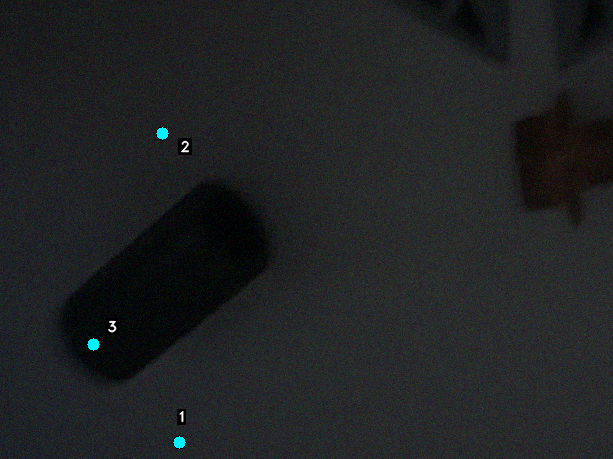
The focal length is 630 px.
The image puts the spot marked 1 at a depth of 0.190 metres.
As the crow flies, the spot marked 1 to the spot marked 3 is 0.040 metres.
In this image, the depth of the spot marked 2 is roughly 0.242 metres.
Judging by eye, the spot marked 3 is 0.175 metres from the camera.
